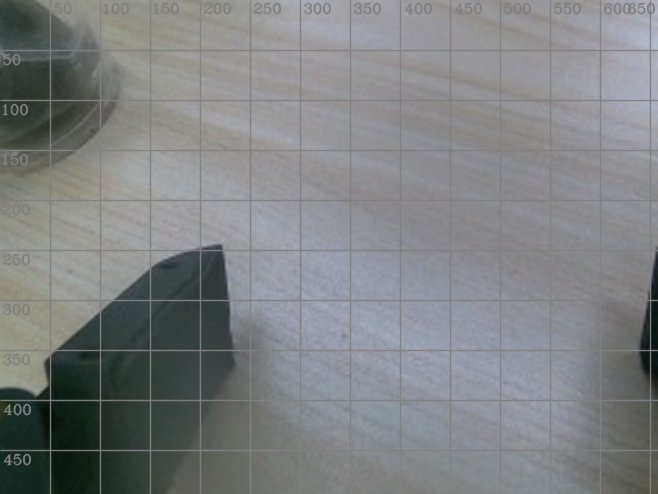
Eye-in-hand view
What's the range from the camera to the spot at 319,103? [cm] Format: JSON {"result_cm": 13.7}
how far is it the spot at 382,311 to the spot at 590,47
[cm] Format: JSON {"result_cm": 9.6}
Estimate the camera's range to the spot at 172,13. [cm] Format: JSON {"result_cm": 15.8}
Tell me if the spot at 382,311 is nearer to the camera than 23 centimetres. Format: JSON {"result": true}
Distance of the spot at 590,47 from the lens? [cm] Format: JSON {"result_cm": 13.8}
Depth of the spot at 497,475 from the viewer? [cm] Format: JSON {"result_cm": 9.2}
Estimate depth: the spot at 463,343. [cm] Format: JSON {"result_cm": 10.4}
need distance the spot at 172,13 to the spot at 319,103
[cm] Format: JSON {"result_cm": 5.6}
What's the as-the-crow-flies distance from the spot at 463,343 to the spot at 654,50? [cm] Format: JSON {"result_cm": 10.2}
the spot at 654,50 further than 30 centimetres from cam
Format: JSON {"result": false}
